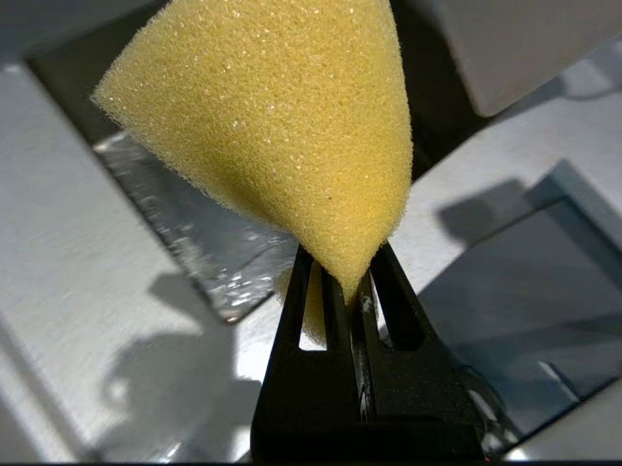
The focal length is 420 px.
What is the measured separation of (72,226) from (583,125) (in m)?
0.695

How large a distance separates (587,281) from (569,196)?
0.117 meters

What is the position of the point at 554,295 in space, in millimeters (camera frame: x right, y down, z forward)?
(319, 82, 551)

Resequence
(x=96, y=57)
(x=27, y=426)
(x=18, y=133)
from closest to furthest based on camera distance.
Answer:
1. (x=27, y=426)
2. (x=18, y=133)
3. (x=96, y=57)

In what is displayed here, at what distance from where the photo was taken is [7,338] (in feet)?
1.301

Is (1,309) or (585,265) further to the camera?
(585,265)

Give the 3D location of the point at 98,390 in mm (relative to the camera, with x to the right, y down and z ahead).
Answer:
(-204, 152, 398)

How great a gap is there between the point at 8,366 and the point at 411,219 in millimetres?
444

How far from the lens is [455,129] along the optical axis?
57.5 cm

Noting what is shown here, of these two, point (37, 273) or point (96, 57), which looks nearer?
point (37, 273)

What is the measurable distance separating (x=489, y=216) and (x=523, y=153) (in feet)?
0.380

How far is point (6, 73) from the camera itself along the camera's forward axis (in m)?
0.481

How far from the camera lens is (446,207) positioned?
0.522 metres

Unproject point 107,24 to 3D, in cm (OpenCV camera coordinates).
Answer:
(-25.9, -26.5, 53.2)

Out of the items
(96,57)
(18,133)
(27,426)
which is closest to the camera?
(27,426)

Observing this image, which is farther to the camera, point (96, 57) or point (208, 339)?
point (96, 57)

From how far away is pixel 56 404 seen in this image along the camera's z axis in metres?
0.388

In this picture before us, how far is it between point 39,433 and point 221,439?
16.5 centimetres

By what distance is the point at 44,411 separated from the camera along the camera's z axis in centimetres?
38.4

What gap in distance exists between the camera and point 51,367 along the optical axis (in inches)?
15.63

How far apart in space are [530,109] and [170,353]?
1.896 feet

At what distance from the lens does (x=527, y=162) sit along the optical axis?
57.3cm

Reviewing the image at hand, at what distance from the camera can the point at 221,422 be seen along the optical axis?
1.322ft
